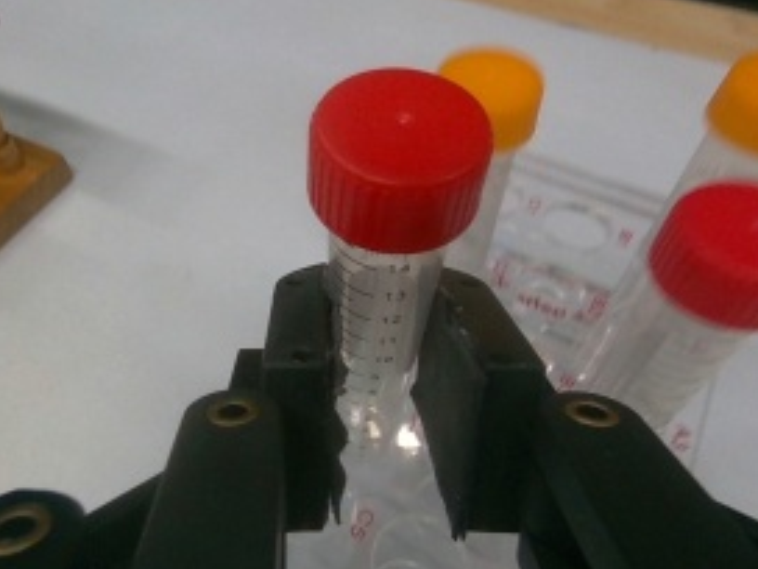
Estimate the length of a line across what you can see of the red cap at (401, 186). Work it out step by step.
Actual span ≈ 1.8 cm
Edges: (401, 71), (401, 252)
Span in the image = 252 − 71 = 181 px
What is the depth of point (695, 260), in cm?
8.3
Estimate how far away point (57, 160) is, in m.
0.27
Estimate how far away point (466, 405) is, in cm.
7.6
